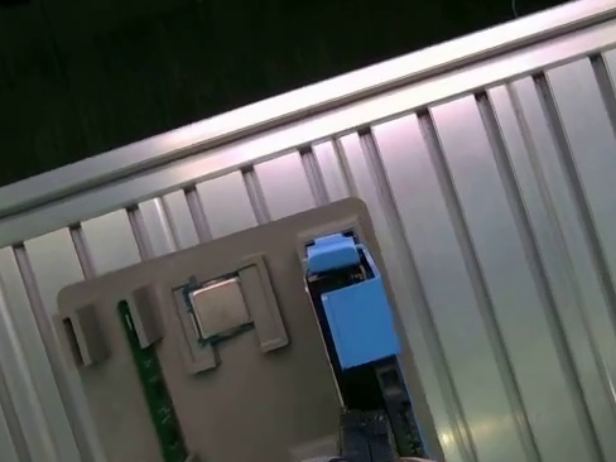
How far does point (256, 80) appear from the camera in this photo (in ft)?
3.639

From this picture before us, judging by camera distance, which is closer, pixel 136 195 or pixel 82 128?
pixel 136 195

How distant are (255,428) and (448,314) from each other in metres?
0.143

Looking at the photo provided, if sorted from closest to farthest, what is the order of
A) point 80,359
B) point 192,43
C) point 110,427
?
point 80,359, point 110,427, point 192,43

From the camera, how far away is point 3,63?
1.145m

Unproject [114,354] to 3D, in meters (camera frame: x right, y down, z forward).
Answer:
(-0.123, 0.078, 0.324)

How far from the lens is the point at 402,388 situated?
0.560 ft

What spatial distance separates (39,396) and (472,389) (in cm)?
28.2

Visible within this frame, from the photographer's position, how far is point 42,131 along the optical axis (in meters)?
1.145

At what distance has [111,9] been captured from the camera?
1.123 m

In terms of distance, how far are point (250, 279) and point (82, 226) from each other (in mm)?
117

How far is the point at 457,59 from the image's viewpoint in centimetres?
31.5

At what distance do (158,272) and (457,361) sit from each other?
0.657ft

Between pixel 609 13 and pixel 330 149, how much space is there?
7.98 inches

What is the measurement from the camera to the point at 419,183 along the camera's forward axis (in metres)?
0.319

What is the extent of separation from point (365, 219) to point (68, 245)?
193 mm

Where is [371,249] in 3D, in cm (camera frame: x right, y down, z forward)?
(4.1, 1.2, 31.6)

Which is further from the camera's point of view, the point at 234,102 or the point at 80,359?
the point at 234,102

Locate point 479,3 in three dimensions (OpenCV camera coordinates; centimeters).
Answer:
(38.5, -51.3, 108.7)

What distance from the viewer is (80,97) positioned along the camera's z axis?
1.134 metres

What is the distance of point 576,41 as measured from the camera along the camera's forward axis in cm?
31.2

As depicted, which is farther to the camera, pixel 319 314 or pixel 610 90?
pixel 610 90

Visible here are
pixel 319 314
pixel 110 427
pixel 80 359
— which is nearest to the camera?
pixel 319 314
